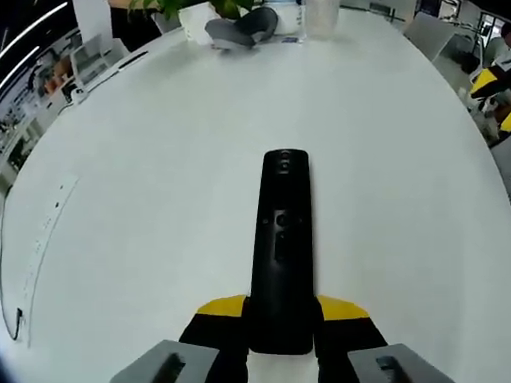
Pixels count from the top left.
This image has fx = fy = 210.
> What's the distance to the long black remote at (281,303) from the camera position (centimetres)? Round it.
I'd estimate 10cm.
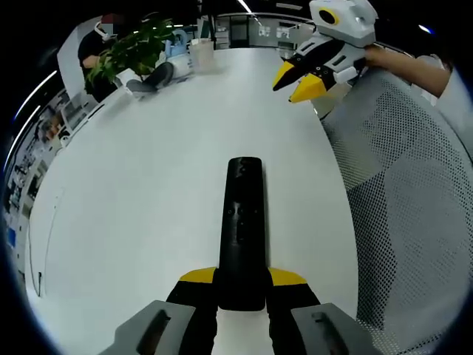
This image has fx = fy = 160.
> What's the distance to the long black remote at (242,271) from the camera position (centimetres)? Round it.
I'd estimate 10cm.
